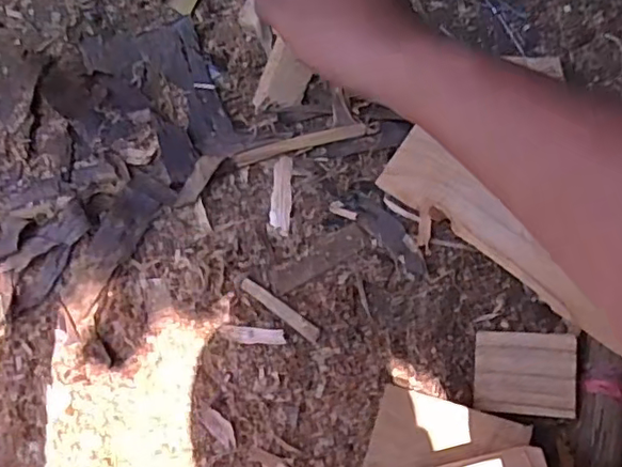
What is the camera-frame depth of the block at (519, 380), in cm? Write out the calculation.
Edge pixels: (473, 375), (576, 375)
Physical size across the line of sight: about 8.7 cm
Size in pixels = 576 - 473 = 103 px
Focal length: about 630 px
Distance from the camera = focal length * physical size / size in pixels = 630 * 8.7 / 103 = 53.2 cm
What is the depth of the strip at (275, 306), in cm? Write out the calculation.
Edge pixels: (242, 280), (318, 338)
Physical size across the line of sight: about 8.5 cm
Size in pixels = sqrt((318 - 242)^2 + (338 - 280)^2) = 96 px
Distance from the camera = focal length * physical size / size in pixels = 630 * 8.5 / 96 = 55.8 cm
